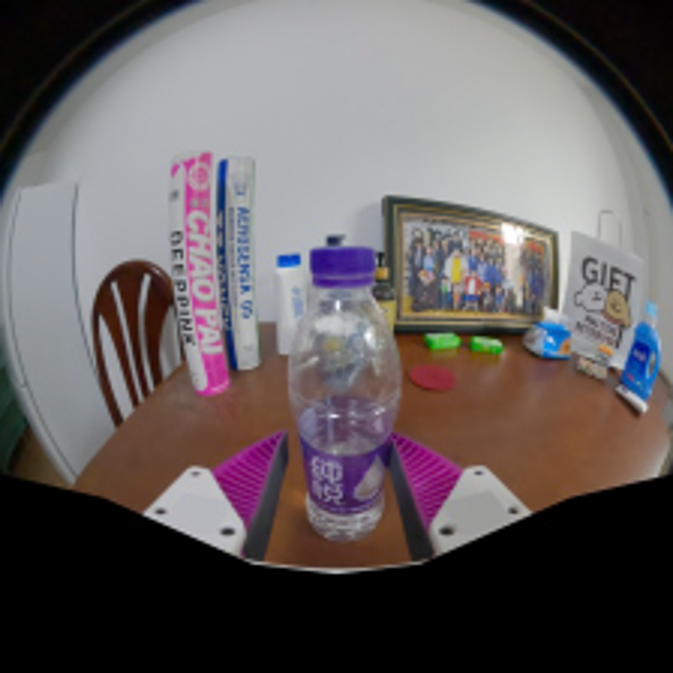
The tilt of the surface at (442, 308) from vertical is 9 degrees.
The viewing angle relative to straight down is 68 degrees.
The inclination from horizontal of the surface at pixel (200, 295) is 89 degrees.
